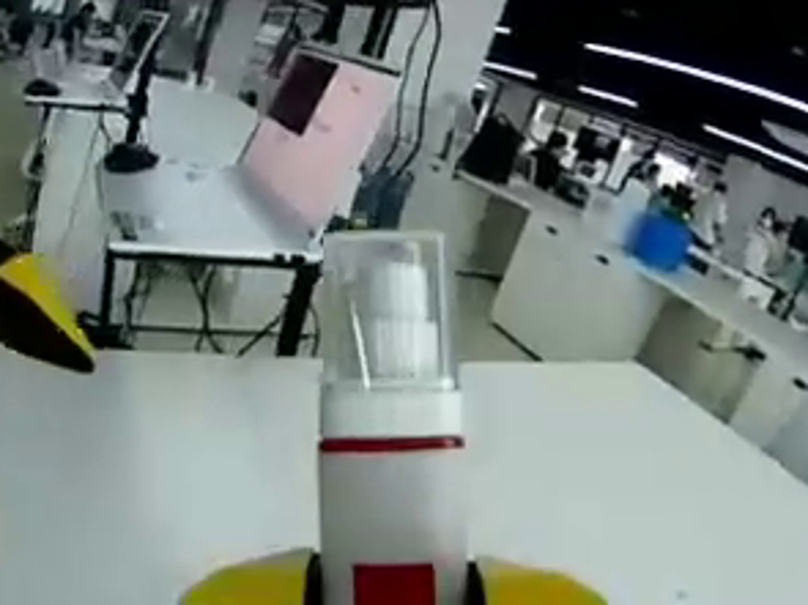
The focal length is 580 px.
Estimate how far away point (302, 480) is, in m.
0.51
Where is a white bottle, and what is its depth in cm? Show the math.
Location: (390, 390)
Opposite edges: (322, 525), (468, 522)
Span in pixels = sqrt((468 - 322)**2 + (525 - 522)**2) = 146 px
True span ~ 2.8 cm
Distance = focal length * true span / span in pixels = 580 * 2.8 / 146 = 11.1 cm
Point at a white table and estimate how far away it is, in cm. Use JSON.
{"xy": [713, 526], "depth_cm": 63.1}
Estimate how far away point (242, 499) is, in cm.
45.5
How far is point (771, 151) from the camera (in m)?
4.54
